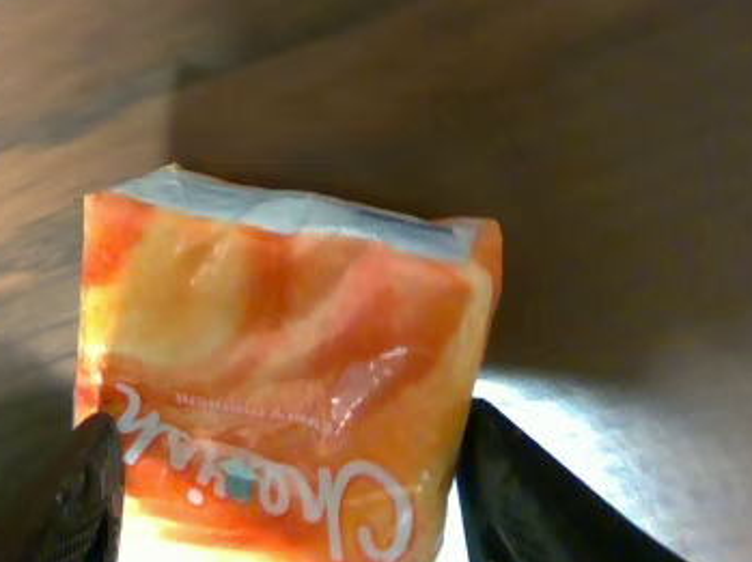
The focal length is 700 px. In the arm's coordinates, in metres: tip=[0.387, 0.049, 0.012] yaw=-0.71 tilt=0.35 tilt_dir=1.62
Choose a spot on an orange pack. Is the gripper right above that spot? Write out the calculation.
Orange pack: at (287, 319)
Going straight down, the gripper lands at: (271, 468)
Error right in the picture ≈ 0.003 m
Error up in the picture ≈ 0.022 m
Picture right, in the arm's axes = (cos(yaw), sin(yaw)) = (cos(-0.71), sin(-0.71)) = (0.758, -0.652)
Picture up, in the arm's axes = (-sin(yaw), cos(yaw)) = (0.652, 0.758)
Move = error right * picture right + error up * picture up = 0.003 * (0.758, -0.652) + 0.022 * (0.652, 0.758) = (0.017, 0.015) m
New position = tip + move = (0.387, 0.049) + (0.017, 0.015) = (0.404, 0.064) m
Length of the move = sqrt(0.017^2 + 0.015^2) = 0.023 m
Lined up (within 0.02 m)? 0.023 >= 0.02, so no
